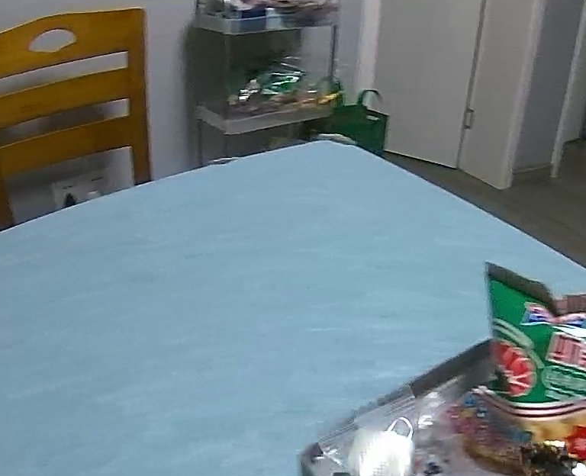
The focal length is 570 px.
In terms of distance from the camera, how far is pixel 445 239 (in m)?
0.54

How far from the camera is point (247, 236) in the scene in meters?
0.55

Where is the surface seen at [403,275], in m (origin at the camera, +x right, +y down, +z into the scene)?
(0.096, 0.032, 0.484)

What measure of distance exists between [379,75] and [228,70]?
5.222 feet

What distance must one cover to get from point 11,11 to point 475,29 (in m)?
2.06

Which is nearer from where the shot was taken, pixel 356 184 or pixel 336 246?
pixel 336 246

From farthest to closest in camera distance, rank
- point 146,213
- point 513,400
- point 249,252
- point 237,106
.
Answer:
1. point 237,106
2. point 146,213
3. point 249,252
4. point 513,400

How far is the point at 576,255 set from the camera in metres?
2.11

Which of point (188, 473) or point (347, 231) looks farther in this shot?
point (347, 231)

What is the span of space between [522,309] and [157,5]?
1392 millimetres

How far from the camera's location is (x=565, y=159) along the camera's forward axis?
315.8cm

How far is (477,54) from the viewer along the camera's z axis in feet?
8.38

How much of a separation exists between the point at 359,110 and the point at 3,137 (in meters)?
1.07

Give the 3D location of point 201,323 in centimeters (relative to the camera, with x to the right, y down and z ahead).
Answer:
(-7.1, 6.4, 42.8)

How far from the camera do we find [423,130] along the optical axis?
9.437ft

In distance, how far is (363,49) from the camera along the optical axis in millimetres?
1887

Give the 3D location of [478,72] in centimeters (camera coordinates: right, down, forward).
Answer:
(87.5, -84.1, 259.3)

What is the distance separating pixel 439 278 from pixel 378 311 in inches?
3.03

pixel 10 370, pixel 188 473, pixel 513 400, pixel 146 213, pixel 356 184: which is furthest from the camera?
pixel 356 184

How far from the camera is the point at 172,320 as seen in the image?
431 millimetres

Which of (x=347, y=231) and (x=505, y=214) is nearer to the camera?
(x=347, y=231)

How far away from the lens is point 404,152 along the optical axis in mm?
2994

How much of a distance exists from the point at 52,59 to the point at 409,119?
2.07m
